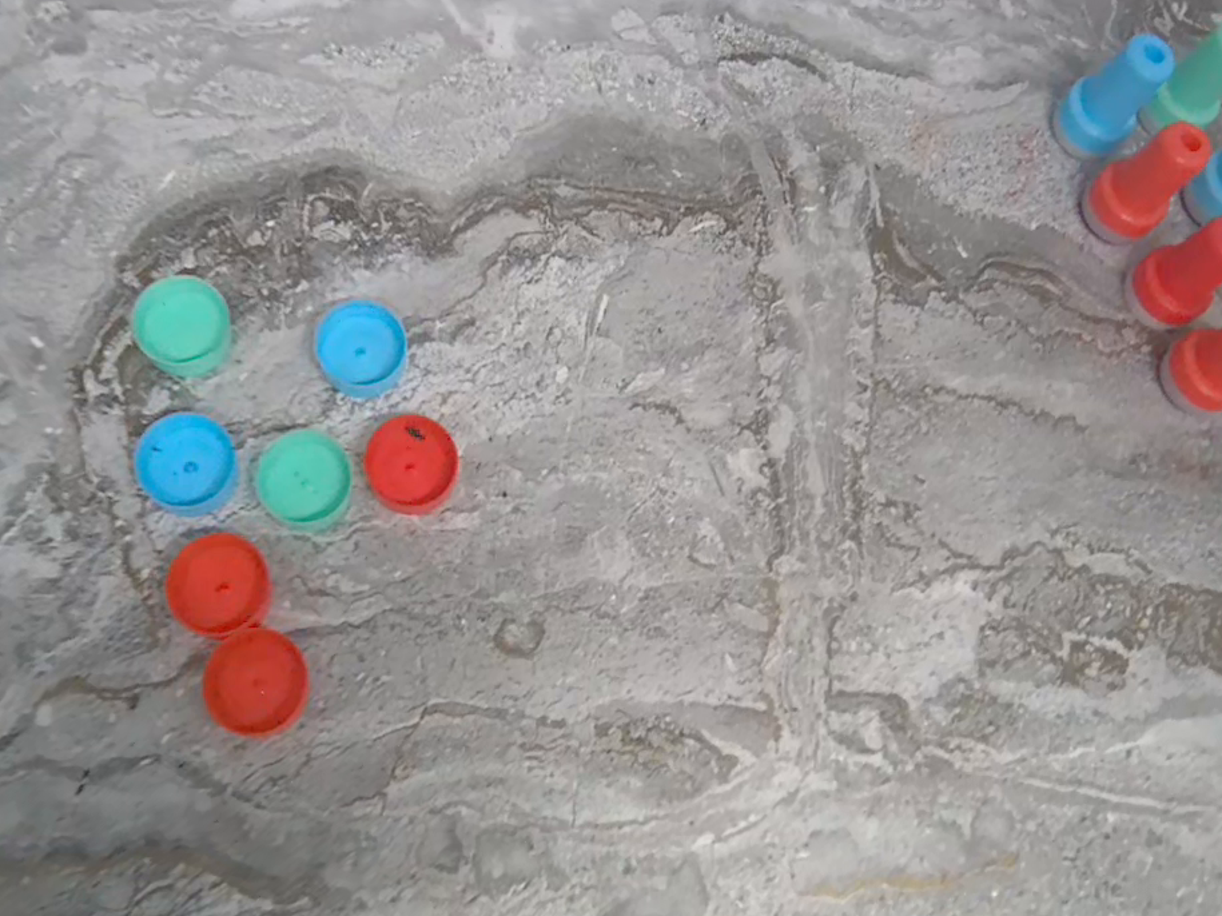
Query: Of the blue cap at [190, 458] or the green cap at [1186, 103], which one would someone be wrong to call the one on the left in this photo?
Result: the green cap
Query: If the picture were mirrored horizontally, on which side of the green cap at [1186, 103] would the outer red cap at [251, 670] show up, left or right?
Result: right
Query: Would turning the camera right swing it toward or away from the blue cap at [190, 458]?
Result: away from
